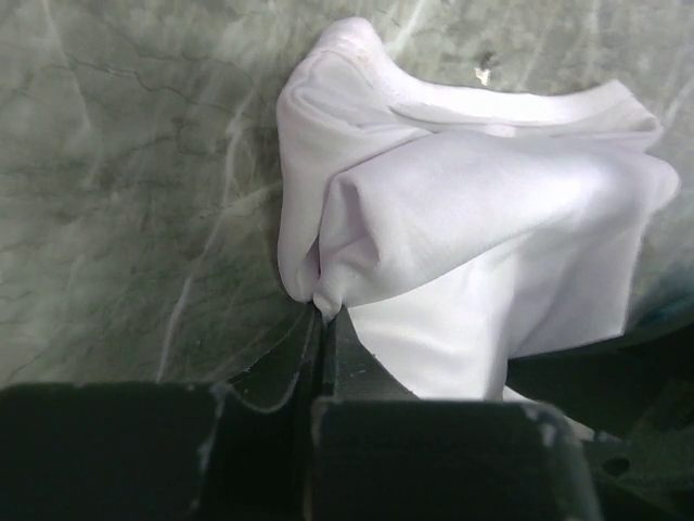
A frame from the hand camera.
Where along the depth axis is point (502, 240), counting from the camera? [cm]
Answer:
From the viewpoint of this photo, point (502, 240) is 15.7 cm away.
is point (148, 116) nearer to camera compared to point (295, 221)
(yes/no)
Answer:
Yes
Give the depth of point (153, 309) relative to the camera. [cm]
Answer:
In this image, the depth of point (153, 309) is roughly 11.8 cm.
Could you estimate how far point (609, 301) is from the camera? [cm]
Answer:
From the viewpoint of this photo, point (609, 301) is 21.6 cm away.
Report the point-to-point distance between point (153, 309) and point (148, 116). [cm]
Answer:
The straight-line distance between point (153, 309) and point (148, 116) is 5.1 cm.
Depth of point (26, 234) from the viewer? [cm]
Answer:
The depth of point (26, 234) is 9.5 cm.
So how far is point (295, 221) from point (502, 240)? [cm]
Answer:
The straight-line distance between point (295, 221) and point (502, 240) is 7.8 cm.
